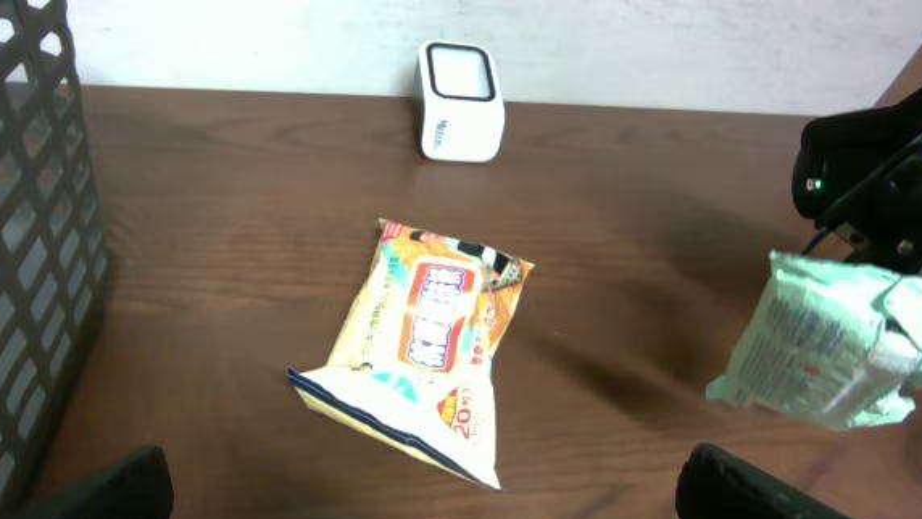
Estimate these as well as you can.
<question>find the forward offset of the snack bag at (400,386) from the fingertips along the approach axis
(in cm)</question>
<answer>19.8</answer>
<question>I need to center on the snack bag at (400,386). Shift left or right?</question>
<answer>left</answer>
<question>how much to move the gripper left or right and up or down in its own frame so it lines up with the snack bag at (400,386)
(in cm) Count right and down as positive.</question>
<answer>-1.0, 12.6</answer>
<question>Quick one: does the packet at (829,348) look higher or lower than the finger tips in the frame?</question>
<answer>higher</answer>
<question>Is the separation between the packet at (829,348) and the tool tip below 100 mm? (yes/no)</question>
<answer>no</answer>
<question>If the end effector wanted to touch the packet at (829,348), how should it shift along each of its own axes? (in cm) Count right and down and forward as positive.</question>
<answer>16.1, 3.7, 10.1</answer>
